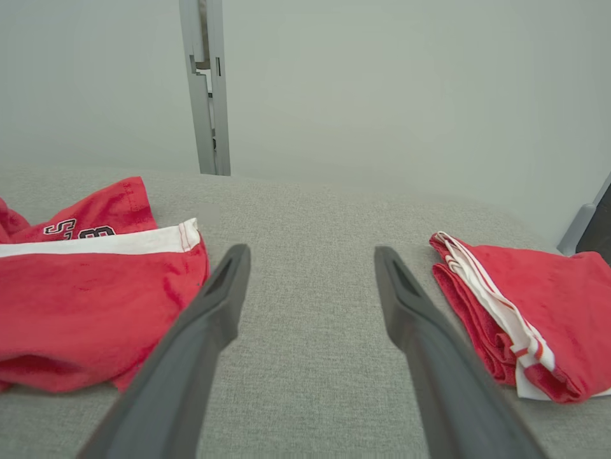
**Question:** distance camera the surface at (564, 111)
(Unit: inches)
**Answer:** 27.1

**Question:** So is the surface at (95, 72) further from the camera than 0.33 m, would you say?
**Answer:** Yep

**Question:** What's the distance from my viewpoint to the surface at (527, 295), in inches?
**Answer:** 10.0

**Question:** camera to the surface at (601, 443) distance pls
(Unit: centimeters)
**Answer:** 18.0

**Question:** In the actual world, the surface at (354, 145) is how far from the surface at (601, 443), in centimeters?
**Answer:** 64.0

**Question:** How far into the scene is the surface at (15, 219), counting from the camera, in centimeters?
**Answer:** 26.1

